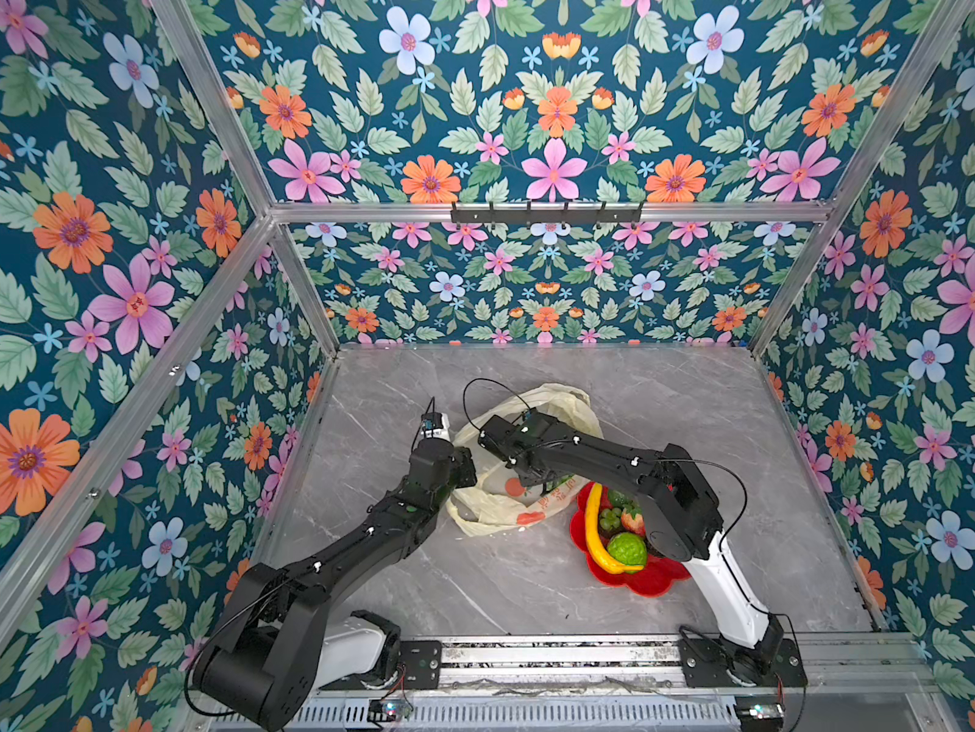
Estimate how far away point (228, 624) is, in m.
0.431
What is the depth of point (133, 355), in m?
0.654
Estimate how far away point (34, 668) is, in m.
0.517
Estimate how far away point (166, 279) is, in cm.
71.1
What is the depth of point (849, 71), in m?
0.770
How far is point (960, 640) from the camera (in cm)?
70.3
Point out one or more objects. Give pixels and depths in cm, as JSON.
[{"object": "red flower-shaped plastic bowl", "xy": [659, 574], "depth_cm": 82.7}, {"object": "yellow fake banana", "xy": [602, 554], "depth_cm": 81.9}, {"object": "cream plastic fruit-print bag", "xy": [498, 503], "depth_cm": 88.0}, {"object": "aluminium base rail", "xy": [595, 660], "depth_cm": 76.8}, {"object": "black hook rail", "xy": [528, 216], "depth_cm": 93.9}]
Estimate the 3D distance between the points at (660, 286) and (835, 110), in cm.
45.5
